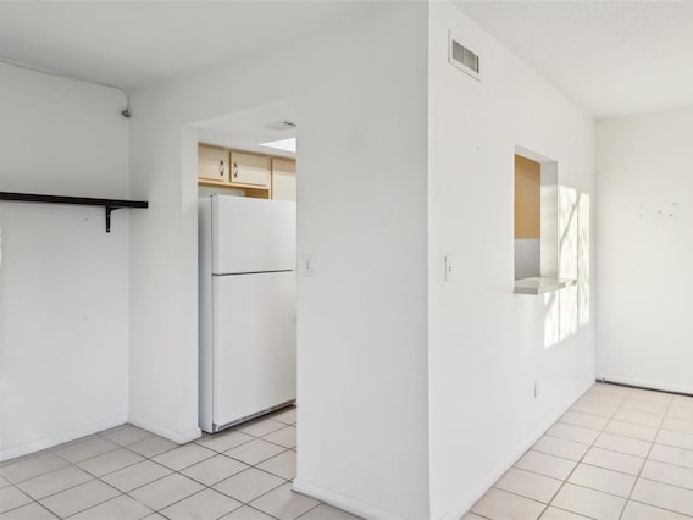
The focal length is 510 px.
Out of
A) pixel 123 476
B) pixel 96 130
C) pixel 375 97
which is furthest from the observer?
pixel 96 130

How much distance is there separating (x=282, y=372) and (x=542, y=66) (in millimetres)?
2779

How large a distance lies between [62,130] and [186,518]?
2.55 meters

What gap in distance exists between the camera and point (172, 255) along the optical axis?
11.3ft

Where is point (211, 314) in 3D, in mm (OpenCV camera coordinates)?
(-925, 373, 3516)

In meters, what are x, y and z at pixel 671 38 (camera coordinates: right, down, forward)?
(1.74, -1.18, 2.68)

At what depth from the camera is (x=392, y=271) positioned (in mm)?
2294

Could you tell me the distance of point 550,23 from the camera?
247 centimetres

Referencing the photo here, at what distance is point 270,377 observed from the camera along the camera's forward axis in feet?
12.5

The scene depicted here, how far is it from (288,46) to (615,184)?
3256 mm

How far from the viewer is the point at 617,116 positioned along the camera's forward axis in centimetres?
440

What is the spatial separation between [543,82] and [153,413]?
3.48 m

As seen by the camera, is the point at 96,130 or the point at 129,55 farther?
the point at 96,130

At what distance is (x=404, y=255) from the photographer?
2.25 metres

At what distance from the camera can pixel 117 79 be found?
3460 mm

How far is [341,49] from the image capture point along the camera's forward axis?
2470mm

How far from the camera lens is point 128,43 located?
2.80 meters

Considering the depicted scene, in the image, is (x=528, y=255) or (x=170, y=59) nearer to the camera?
(x=170, y=59)

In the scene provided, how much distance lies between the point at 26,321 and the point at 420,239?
258 cm

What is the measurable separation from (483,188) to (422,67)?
76cm

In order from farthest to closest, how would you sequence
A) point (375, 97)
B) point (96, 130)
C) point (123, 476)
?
point (96, 130), point (123, 476), point (375, 97)

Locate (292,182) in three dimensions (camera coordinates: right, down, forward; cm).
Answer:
(-54, -77, 506)

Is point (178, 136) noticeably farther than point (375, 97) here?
Yes
